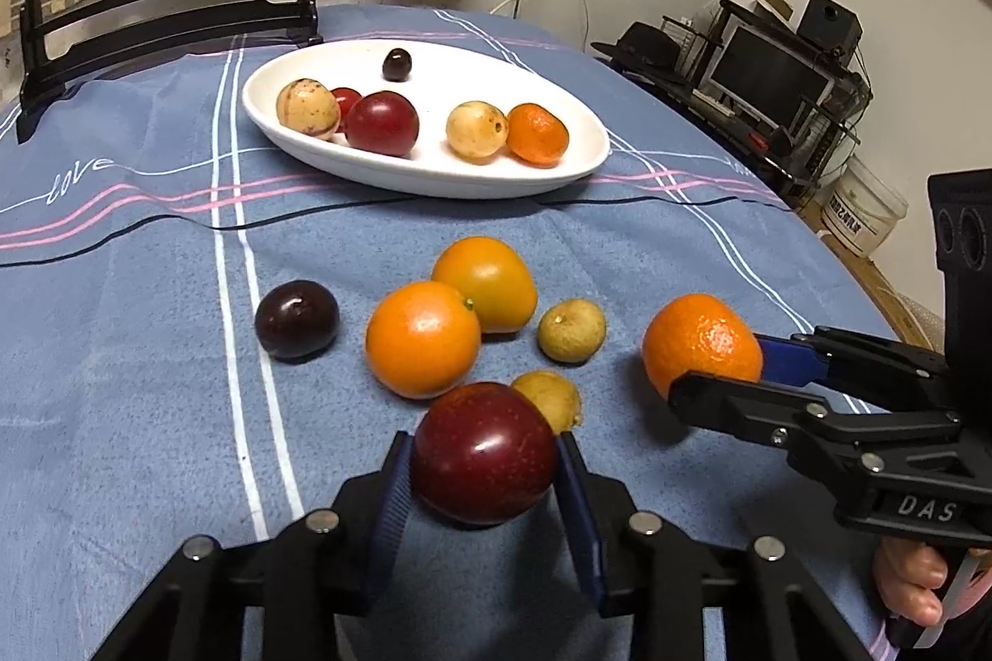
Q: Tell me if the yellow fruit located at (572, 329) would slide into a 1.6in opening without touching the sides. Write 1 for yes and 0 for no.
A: 1
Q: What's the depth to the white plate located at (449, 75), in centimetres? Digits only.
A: 33.6
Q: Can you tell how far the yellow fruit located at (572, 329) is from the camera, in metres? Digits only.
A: 0.161
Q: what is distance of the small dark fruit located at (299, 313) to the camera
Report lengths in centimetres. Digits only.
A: 13.2
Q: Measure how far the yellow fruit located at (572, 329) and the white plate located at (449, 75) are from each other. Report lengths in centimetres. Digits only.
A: 29.7
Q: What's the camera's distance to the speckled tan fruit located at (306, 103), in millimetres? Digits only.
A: 192
